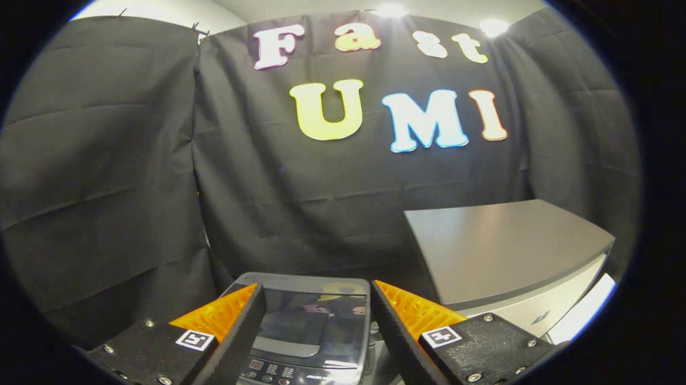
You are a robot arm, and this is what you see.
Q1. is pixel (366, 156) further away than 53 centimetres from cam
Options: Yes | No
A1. Yes

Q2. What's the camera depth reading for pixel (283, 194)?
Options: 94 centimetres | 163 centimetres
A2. 94 centimetres

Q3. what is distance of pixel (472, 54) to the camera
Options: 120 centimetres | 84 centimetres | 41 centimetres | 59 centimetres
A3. 84 centimetres

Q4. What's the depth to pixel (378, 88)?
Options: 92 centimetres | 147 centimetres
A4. 92 centimetres

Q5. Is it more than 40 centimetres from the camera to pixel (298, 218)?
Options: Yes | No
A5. Yes

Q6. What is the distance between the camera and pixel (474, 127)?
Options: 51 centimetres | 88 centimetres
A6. 88 centimetres

